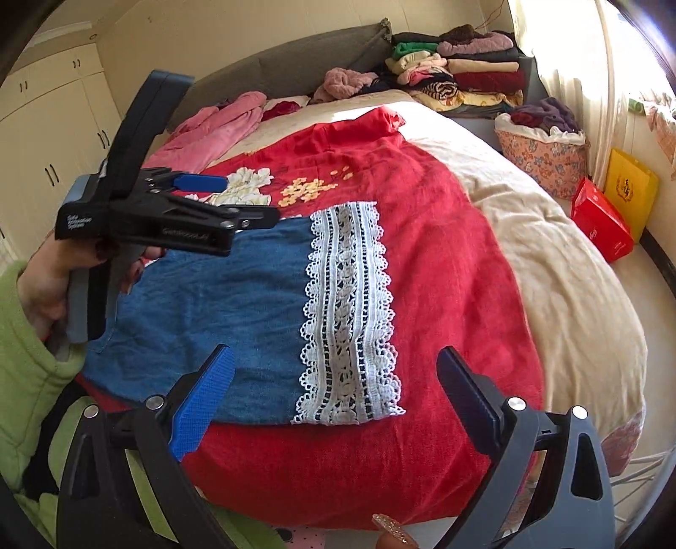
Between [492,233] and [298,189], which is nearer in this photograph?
[492,233]

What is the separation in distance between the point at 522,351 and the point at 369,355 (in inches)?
4.38

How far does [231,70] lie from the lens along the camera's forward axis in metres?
1.53

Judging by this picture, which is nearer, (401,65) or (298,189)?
(298,189)

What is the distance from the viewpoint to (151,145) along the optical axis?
105mm

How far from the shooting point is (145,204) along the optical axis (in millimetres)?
113

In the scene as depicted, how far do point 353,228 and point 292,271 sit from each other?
0.226 feet

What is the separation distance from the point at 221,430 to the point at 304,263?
160 millimetres

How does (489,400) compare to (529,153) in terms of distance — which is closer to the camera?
(489,400)

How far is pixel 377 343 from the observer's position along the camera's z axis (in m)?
0.15

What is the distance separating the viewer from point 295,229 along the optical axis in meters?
0.26

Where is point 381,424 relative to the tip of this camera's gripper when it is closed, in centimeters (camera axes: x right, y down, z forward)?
(2.6, 5.0, 0.5)

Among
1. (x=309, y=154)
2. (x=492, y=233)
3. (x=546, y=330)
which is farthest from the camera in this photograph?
(x=309, y=154)

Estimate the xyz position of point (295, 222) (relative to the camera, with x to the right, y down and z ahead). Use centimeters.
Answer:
(-4.3, -6.0, 27.6)

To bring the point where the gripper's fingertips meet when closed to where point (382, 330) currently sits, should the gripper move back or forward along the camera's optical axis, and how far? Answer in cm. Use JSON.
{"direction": "forward", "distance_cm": 2.2}

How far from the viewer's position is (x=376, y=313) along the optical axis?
0.17 metres

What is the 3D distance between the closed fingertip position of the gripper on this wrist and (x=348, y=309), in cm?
4.8

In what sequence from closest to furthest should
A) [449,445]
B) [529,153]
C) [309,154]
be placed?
[449,445], [309,154], [529,153]

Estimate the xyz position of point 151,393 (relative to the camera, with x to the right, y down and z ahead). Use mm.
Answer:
(-173, 109, 179)

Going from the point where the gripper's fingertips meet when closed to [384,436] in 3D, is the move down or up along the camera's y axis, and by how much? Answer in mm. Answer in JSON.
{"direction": "down", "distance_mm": 57}

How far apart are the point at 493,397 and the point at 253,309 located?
0.632 feet

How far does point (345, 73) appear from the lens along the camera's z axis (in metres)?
1.34

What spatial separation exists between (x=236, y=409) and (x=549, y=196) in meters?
0.44

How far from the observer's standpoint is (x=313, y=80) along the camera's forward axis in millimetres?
1565

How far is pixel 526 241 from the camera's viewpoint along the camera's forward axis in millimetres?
212

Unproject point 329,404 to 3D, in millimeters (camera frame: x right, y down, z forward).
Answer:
(-3, 76, 141)

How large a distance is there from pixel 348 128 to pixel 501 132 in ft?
3.71
